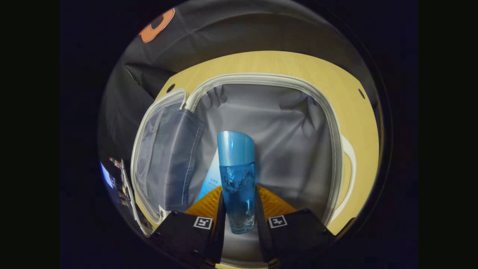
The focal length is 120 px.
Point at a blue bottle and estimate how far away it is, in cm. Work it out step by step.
Location: (237, 175)
Edges: (221, 183), (256, 181)
Size in pixels = sqrt((256 - 221)^2 + (183 - 181)^2) = 35 px
True size: about 3.6 cm
Distance from the camera = focal length * true size / size in pixels = 120 * 3.6 / 35 = 12.3 cm
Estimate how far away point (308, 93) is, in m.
0.139
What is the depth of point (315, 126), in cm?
15.4
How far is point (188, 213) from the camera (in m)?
0.083
